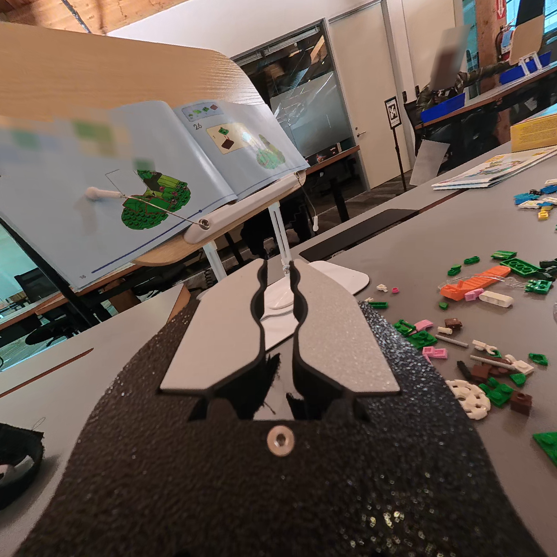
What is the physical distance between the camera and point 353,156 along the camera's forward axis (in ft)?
12.89

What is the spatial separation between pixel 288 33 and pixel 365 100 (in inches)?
56.72

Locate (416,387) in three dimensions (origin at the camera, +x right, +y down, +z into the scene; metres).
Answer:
(0.038, 0.030, 0.064)

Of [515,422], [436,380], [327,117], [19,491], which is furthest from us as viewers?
[327,117]

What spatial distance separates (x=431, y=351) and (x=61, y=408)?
0.40 m

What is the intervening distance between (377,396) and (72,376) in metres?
0.45

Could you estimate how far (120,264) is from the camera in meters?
0.19

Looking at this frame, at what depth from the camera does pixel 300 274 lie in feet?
0.37

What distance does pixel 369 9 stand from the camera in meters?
3.34

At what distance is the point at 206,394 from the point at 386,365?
0.171ft

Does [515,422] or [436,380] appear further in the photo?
[515,422]

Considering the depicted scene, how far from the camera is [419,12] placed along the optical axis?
11.299ft

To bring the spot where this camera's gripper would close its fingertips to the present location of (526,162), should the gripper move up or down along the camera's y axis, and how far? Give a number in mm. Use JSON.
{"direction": "up", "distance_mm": 225}

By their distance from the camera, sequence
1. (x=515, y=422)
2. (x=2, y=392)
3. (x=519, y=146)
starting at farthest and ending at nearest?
(x=519, y=146), (x=2, y=392), (x=515, y=422)

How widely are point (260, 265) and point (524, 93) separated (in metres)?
3.07

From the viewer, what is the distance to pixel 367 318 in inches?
3.41

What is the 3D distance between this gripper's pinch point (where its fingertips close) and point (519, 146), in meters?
0.76

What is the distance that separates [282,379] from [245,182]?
0.23 metres

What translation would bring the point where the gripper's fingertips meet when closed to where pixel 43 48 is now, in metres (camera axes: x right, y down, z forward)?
(-0.206, -0.192, 0.061)

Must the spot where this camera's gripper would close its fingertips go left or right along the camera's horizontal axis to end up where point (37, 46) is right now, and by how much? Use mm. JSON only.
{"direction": "left", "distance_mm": 209}

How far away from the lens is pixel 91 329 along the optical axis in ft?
1.76

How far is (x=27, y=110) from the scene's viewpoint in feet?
0.61

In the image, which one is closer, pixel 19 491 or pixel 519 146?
pixel 19 491

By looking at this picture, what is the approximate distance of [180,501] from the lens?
0.04 m

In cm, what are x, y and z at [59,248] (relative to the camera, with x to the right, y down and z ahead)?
(-16.2, -2.2, 17.3)

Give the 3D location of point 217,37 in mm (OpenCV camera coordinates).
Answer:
(-777, -3071, 2975)

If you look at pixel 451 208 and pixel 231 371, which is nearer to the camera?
pixel 231 371
